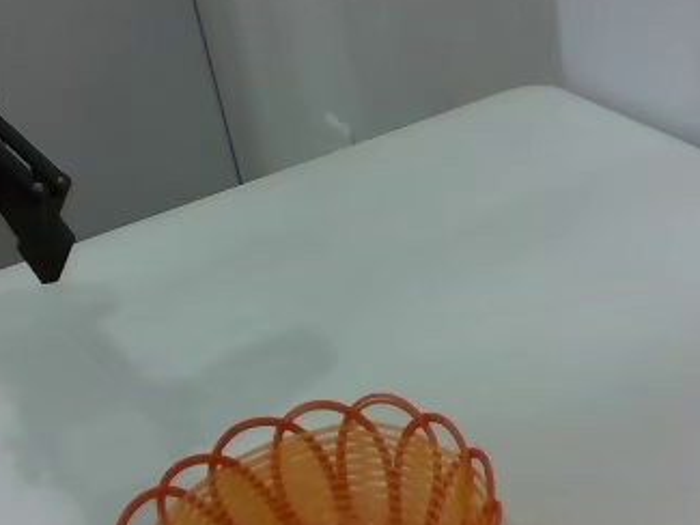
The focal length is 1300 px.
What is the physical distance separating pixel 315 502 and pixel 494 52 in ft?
2.914

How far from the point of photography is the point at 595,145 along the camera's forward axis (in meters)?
0.838

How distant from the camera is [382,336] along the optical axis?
671 millimetres

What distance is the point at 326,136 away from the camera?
1.843 m

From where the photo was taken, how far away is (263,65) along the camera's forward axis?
6.457 ft

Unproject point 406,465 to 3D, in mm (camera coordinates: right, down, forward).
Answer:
(23, 81, 517)

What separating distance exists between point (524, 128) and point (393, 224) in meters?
0.148

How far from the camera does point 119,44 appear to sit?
6.895 ft

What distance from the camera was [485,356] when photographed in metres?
0.639

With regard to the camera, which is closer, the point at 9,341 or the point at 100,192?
the point at 9,341

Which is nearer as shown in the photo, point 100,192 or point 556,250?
point 556,250

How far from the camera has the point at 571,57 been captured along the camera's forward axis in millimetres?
902

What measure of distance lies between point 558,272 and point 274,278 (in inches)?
6.33

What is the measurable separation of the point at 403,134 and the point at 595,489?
41.7 centimetres

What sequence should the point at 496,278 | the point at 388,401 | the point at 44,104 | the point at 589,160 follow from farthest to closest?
the point at 44,104
the point at 589,160
the point at 496,278
the point at 388,401

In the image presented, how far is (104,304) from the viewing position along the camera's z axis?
752 mm

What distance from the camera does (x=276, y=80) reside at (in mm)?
1944

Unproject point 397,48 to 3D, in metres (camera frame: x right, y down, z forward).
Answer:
(0.054, -0.247, 1.541)

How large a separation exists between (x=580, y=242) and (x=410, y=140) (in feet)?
0.661

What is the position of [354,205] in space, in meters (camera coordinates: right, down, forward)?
(0.003, -0.035, 0.817)

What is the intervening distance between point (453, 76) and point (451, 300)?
776 mm

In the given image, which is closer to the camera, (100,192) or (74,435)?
(74,435)

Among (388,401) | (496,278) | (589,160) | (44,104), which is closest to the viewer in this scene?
(388,401)
